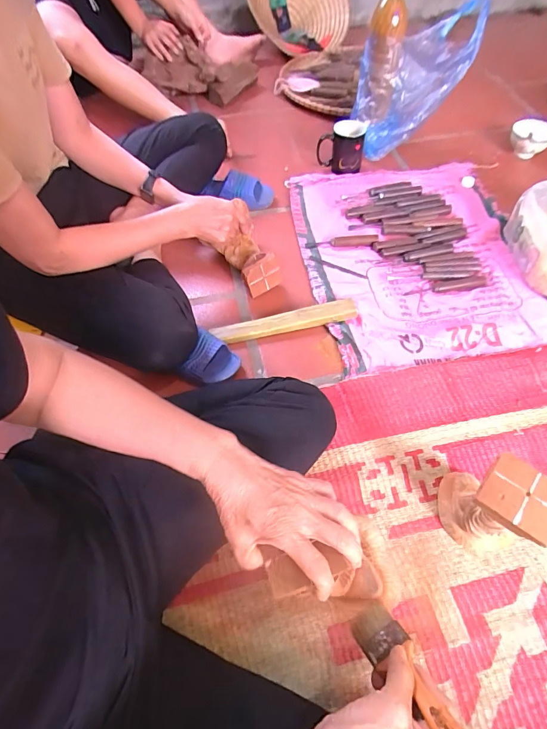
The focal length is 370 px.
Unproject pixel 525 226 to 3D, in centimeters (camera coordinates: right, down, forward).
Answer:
(50.9, -27.0, 76.0)

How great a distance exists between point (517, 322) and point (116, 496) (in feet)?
2.368

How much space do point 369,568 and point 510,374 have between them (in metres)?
0.425

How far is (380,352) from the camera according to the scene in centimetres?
67.2

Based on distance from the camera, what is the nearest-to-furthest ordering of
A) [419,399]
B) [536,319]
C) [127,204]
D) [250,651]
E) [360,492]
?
[250,651], [360,492], [419,399], [536,319], [127,204]

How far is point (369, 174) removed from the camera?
0.972 m

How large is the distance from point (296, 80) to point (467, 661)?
56.76 inches

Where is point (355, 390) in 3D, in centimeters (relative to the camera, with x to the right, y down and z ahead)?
(14.5, 4.9, 63.7)

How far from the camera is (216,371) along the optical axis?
2.163ft

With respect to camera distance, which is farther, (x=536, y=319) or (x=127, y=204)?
(x=127, y=204)

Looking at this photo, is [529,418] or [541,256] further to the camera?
[541,256]

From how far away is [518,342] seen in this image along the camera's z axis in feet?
2.177

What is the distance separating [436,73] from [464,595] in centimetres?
106.6

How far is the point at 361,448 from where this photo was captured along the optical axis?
0.572m

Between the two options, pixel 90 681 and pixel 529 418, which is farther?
pixel 529 418

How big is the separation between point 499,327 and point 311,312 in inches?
13.61

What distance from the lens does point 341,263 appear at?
0.815 metres

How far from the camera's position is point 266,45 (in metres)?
1.308

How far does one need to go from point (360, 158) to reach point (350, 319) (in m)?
0.493

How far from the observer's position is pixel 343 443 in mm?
580

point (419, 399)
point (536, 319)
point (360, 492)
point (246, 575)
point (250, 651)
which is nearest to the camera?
point (250, 651)

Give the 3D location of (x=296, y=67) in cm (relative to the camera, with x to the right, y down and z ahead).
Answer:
(8.3, -90.7, 128.7)

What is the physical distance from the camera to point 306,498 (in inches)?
13.08
